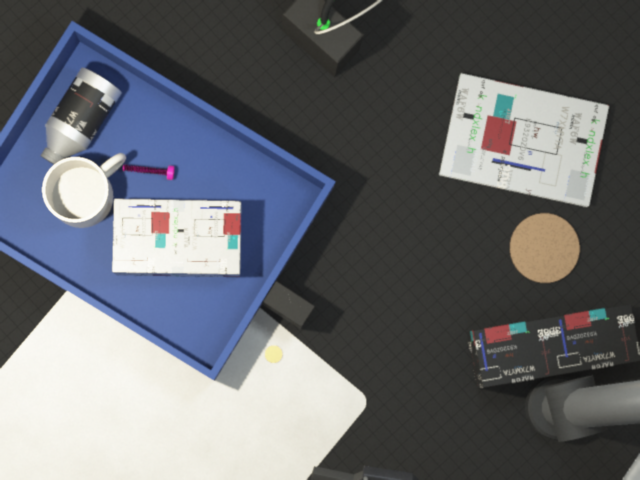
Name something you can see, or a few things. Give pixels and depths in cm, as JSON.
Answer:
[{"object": "box", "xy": [177, 238], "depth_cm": 222.4}]

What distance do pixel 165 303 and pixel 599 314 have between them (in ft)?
1.862

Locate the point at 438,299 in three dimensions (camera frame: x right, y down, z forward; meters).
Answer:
(0.158, 0.079, 2.300)

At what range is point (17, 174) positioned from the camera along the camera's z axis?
2.292 meters

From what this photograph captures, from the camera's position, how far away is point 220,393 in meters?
2.279

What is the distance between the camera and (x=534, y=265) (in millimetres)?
2304

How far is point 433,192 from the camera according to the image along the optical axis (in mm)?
2312

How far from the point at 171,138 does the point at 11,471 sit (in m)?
0.486

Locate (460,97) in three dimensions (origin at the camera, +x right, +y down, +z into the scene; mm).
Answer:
(188, -191, 2313)

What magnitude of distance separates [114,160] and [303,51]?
0.301 m

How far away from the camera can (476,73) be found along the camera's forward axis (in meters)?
2.328

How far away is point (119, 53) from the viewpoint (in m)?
2.238

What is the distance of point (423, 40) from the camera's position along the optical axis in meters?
2.329

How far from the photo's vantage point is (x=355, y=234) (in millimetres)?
2304

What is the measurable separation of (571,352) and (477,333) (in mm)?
124
